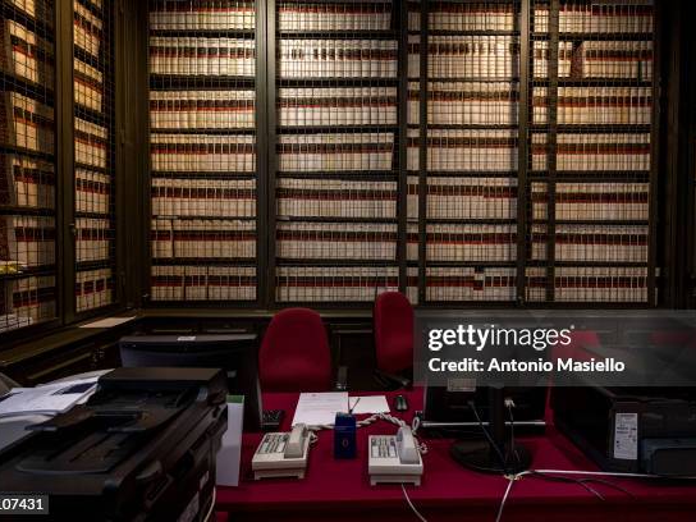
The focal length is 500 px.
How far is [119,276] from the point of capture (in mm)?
3414

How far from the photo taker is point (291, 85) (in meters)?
3.62

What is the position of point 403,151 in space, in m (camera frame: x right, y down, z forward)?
(0.40, -0.78, 3.61)

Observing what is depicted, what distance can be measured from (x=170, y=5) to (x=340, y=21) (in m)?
1.23

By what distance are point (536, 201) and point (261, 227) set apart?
2.01 meters

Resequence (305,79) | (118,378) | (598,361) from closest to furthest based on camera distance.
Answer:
1. (118,378)
2. (598,361)
3. (305,79)

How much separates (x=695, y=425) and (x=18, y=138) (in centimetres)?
294

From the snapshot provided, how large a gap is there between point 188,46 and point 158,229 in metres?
1.33

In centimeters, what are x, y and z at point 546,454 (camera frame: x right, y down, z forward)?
(64, 63, 164)

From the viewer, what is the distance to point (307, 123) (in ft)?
11.9

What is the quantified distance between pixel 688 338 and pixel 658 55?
2.49 meters

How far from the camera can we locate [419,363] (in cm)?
226

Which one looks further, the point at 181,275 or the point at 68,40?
the point at 181,275

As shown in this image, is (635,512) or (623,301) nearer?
(635,512)

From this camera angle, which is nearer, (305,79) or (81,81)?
(81,81)

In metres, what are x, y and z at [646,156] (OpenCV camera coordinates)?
(2.17, -0.76, 3.69)

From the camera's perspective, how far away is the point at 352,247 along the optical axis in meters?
3.72

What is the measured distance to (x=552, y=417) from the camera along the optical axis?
78.7 inches

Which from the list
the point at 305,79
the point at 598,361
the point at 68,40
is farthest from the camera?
the point at 305,79

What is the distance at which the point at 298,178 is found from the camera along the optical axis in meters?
3.70

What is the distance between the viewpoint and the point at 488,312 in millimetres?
3649

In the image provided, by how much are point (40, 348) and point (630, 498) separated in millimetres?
2423

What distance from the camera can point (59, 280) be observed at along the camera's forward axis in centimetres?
270
